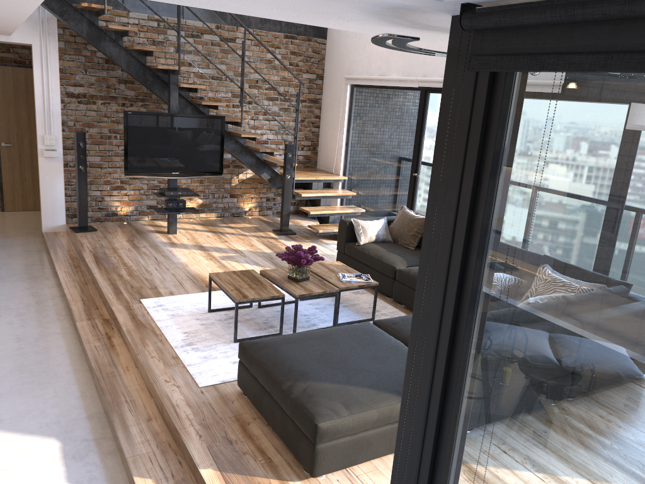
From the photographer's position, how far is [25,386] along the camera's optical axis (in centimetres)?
380

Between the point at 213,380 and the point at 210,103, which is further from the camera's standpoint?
the point at 210,103

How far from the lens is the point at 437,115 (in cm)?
653

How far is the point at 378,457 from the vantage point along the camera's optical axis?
296 cm

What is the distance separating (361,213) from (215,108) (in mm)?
2489

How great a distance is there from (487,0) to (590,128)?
0.98 feet

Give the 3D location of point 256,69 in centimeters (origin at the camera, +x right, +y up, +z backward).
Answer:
(-82, 225, -693)

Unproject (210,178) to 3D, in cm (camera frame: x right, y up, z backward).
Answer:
(-161, 103, -802)

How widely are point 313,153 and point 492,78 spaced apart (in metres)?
7.70

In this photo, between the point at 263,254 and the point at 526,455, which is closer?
the point at 526,455

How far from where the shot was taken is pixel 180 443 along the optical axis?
10.1ft

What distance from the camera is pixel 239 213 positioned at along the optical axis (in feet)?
27.6

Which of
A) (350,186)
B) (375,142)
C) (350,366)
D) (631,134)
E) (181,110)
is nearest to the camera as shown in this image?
(631,134)

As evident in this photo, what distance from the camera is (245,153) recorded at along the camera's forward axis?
769 centimetres

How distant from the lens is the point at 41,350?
4.31 metres

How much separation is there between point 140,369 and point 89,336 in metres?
0.77

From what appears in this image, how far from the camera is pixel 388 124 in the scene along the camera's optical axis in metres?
7.30

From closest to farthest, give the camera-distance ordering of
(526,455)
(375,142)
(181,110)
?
(526,455) < (181,110) < (375,142)

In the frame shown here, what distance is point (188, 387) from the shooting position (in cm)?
356

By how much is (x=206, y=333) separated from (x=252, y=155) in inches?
155

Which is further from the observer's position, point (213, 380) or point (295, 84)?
point (295, 84)

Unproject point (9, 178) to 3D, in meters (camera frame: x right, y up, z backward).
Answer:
(-4.65, 1.08, -8.28)

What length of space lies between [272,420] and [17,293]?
350 cm
